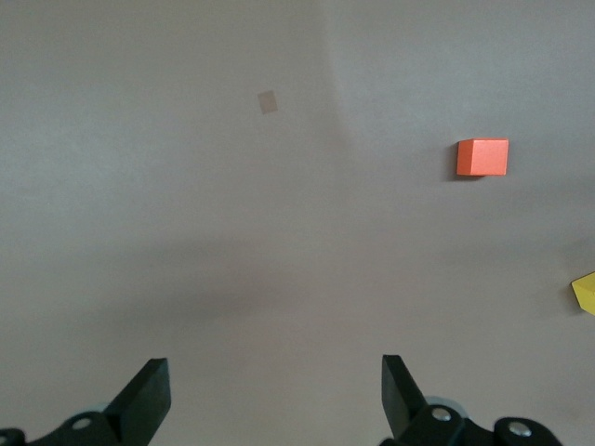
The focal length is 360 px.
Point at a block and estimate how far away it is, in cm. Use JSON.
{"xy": [482, 155], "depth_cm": 48.6}
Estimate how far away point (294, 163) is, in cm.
53.7
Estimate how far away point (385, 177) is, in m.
0.54
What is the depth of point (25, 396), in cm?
60.8
